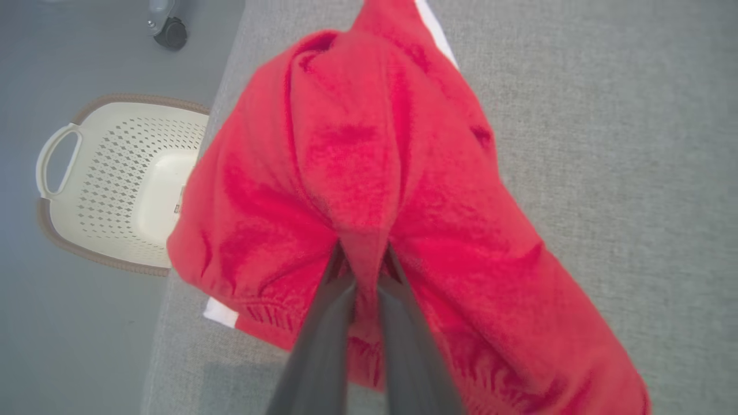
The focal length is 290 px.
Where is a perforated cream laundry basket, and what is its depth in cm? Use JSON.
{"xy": [115, 172], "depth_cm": 47.8}
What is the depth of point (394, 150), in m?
0.084
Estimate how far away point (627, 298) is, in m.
0.119
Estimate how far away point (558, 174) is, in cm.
13.2
